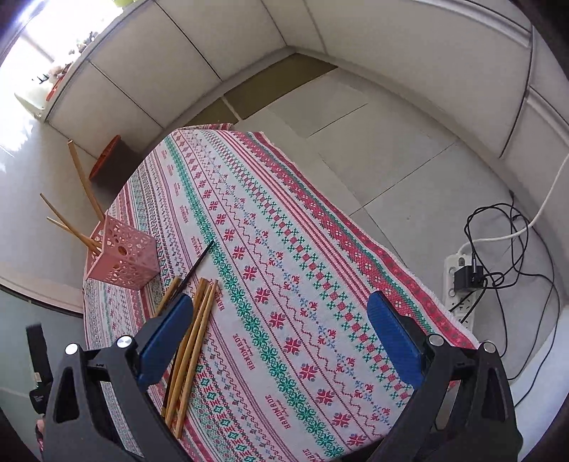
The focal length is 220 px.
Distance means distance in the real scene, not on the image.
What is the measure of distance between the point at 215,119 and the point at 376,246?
1004mm

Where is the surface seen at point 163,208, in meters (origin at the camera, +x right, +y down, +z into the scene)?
(-0.205, -0.047, 0.344)

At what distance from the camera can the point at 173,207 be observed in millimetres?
331

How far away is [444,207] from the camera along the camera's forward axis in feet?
1.285

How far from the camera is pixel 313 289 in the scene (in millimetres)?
191

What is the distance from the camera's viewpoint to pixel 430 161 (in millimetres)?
440

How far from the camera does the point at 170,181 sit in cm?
37.0

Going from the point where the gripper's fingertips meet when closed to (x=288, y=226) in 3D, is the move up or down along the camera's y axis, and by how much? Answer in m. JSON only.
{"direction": "up", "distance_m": 0.045}

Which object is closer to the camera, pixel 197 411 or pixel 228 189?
pixel 197 411

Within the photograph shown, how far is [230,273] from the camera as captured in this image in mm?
236

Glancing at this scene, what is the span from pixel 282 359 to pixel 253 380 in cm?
4.0

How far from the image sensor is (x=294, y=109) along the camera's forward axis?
712 mm

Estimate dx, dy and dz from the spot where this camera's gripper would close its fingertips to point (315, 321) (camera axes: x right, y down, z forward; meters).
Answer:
(0.029, 0.039, 0.051)

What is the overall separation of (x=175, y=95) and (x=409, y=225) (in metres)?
1.165

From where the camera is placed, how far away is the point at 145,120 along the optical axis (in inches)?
34.74

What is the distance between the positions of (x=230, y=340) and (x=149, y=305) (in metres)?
0.162

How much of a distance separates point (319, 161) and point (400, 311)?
1.632 ft

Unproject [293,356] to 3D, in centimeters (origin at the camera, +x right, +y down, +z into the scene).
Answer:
(1.1, 10.9, 17.5)

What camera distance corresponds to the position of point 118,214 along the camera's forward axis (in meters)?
0.425

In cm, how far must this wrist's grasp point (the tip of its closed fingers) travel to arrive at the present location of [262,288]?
8.7

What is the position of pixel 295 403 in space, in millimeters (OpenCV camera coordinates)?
(14, 153, 155)

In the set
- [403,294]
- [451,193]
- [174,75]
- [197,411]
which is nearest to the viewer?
[403,294]

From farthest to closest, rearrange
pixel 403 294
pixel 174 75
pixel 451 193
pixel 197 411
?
1. pixel 174 75
2. pixel 451 193
3. pixel 197 411
4. pixel 403 294

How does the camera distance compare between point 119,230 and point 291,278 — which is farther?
point 119,230

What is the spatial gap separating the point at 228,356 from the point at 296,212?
16.9cm

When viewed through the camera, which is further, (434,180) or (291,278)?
(434,180)

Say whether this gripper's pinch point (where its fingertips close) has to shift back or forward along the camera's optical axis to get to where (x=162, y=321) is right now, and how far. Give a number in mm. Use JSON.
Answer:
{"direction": "back", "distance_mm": 50}
